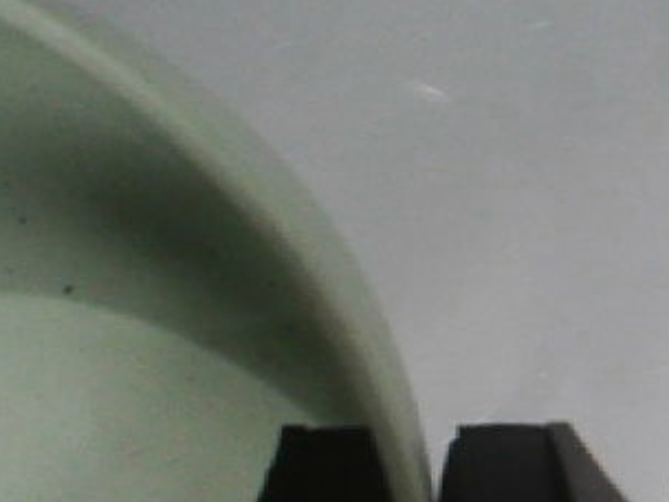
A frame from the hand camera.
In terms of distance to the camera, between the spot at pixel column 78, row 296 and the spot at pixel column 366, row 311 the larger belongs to the spot at pixel column 366, row 311.
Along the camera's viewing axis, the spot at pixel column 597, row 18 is 22.7 centimetres out.
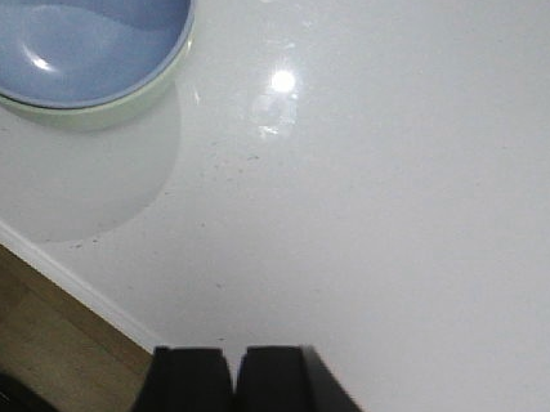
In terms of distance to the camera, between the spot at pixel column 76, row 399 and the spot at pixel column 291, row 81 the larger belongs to the spot at pixel column 76, row 399.
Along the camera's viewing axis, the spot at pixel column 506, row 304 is 36.2 centimetres out.
